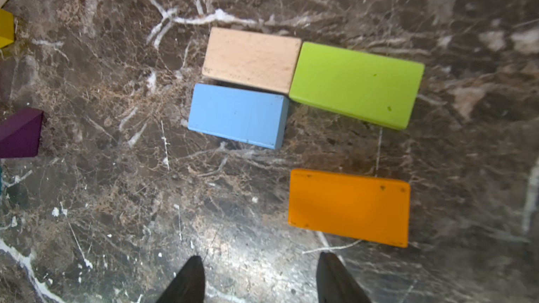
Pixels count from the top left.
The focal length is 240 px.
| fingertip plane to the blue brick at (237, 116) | 7 cm |
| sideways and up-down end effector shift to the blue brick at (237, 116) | Left: 2 cm, up: 3 cm |
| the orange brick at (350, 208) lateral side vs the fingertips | Right |
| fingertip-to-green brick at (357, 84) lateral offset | Right: 5 cm |
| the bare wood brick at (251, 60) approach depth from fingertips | 8 cm |
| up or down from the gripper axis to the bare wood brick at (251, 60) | Up |
